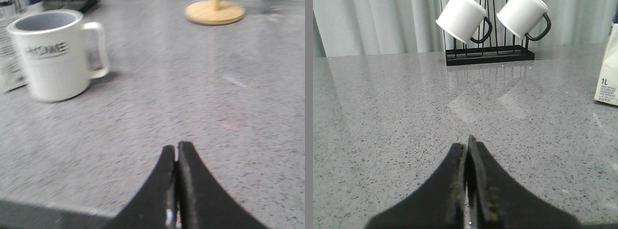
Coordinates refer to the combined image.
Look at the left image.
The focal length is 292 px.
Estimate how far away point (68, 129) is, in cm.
33.2
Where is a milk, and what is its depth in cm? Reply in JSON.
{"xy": [3, 28], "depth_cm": 37.5}
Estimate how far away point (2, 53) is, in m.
0.384
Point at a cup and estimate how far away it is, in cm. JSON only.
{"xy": [52, 55], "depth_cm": 34.6}
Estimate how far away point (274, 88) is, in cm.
38.6
